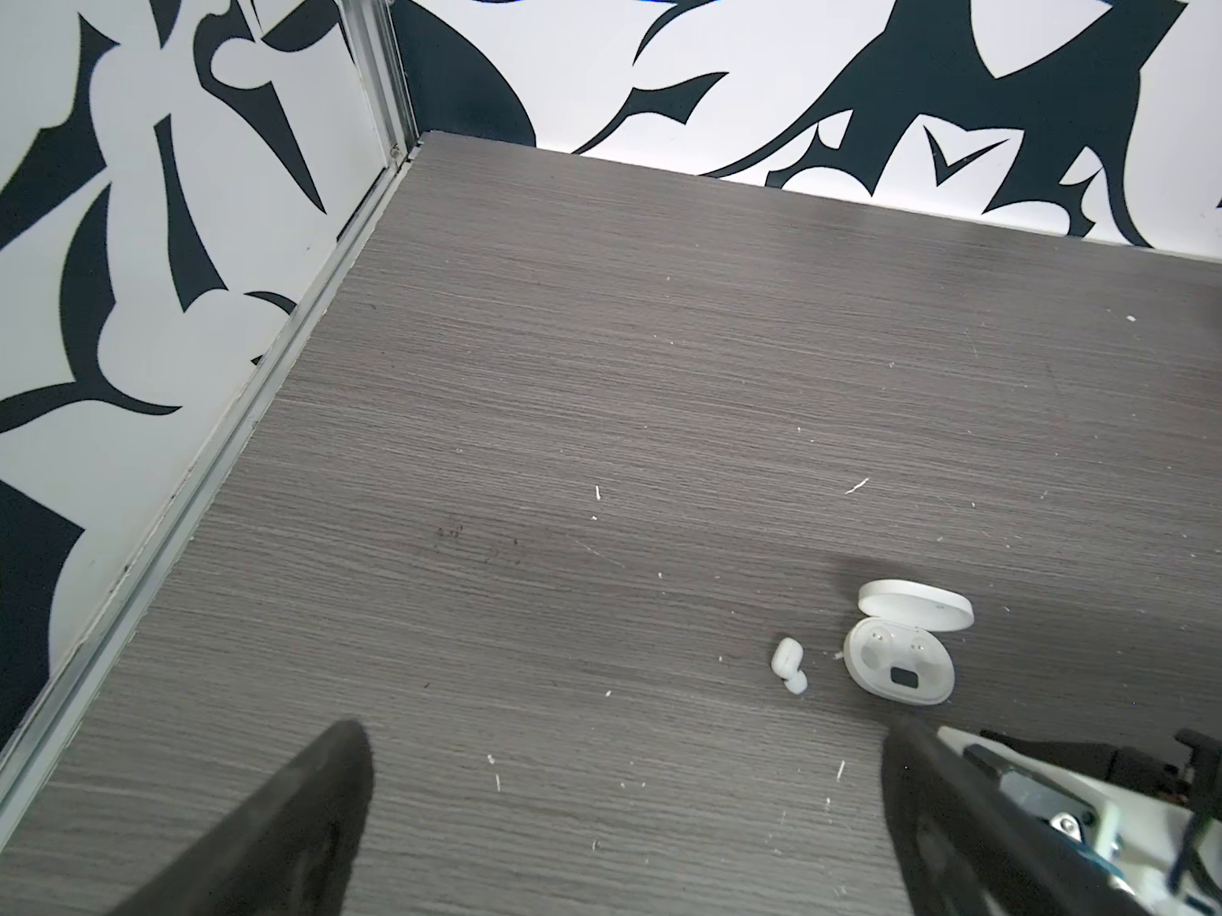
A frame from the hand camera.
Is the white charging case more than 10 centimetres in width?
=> No.
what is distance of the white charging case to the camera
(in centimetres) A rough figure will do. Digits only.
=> 30
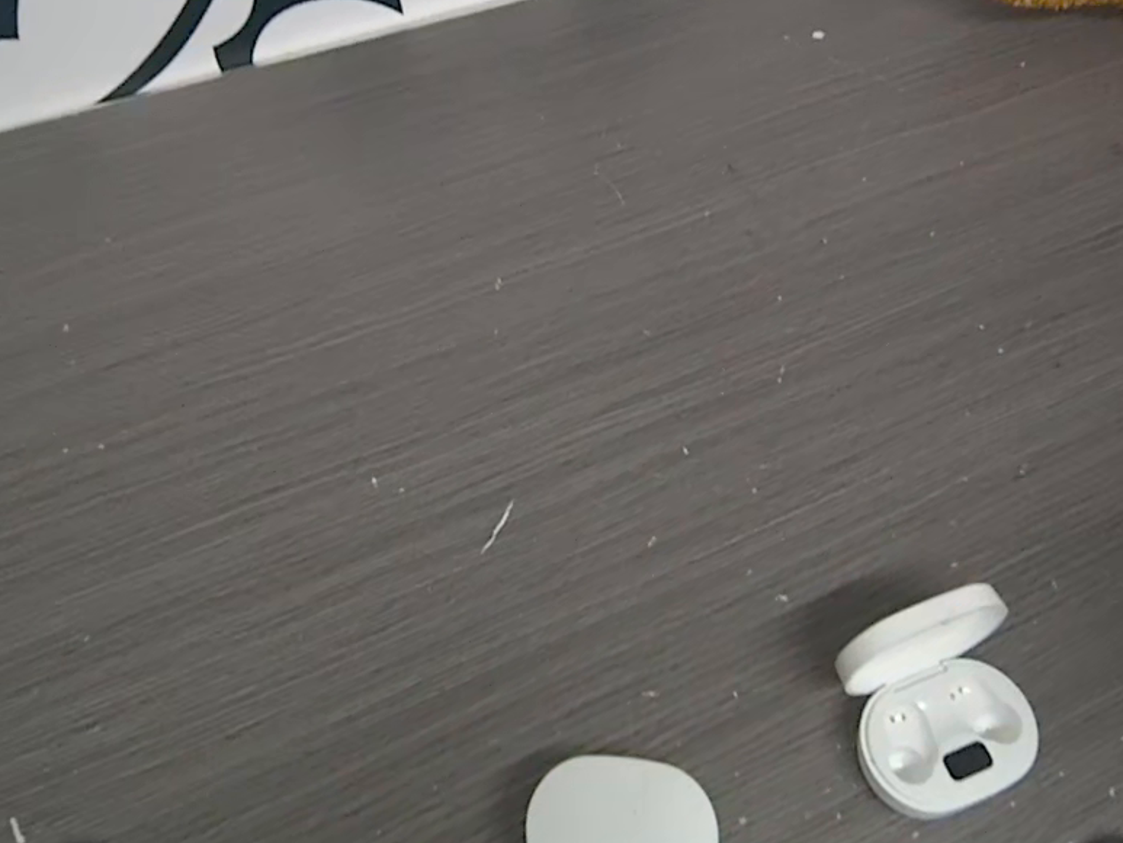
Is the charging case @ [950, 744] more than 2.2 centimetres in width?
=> Yes.
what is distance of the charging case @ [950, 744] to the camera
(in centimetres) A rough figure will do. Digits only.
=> 32
